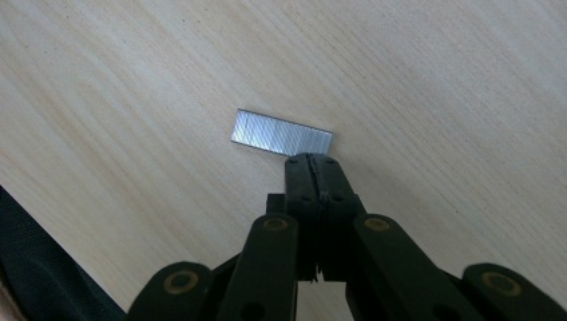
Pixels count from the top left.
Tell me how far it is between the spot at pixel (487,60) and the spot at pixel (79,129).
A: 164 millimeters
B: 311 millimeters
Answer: A: 164 millimeters
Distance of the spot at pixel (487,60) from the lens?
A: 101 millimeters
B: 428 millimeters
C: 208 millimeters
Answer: A: 101 millimeters
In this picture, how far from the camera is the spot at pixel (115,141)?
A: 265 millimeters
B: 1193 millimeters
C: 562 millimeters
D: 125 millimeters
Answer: D: 125 millimeters
